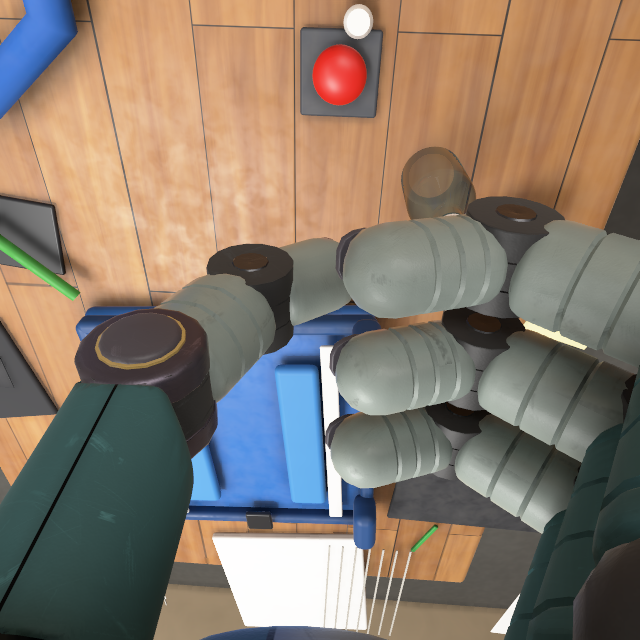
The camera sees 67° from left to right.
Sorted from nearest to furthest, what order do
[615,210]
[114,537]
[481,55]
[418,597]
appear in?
[114,537], [481,55], [615,210], [418,597]

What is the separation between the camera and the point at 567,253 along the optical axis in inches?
4.57

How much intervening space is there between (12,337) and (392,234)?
1.023 meters

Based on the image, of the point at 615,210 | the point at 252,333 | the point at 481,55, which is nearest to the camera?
the point at 252,333

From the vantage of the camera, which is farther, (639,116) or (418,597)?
(418,597)

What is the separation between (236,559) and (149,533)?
4.564 ft

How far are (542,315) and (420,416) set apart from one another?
0.062 m

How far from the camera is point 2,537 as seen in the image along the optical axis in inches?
3.37

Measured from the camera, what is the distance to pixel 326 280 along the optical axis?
7.12 inches

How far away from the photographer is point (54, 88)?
0.666 metres

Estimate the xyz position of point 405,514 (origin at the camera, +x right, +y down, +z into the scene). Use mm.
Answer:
(207, 470, 1164)

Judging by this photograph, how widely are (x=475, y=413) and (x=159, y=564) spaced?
0.116 metres

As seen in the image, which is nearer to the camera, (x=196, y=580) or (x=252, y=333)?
(x=252, y=333)

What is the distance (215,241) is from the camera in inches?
31.01

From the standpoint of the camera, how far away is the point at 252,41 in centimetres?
61.8

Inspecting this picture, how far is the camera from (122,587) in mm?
85

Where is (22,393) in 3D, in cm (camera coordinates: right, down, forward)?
(-62.0, 15.3, 100.3)

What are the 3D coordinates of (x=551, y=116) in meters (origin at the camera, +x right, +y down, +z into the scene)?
(0.312, -0.274, 0.648)

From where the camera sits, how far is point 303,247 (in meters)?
0.185

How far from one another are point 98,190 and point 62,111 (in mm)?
117

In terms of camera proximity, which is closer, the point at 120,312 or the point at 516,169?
the point at 516,169

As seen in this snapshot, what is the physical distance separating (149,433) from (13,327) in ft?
3.210

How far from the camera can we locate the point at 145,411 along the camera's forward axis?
0.367 ft
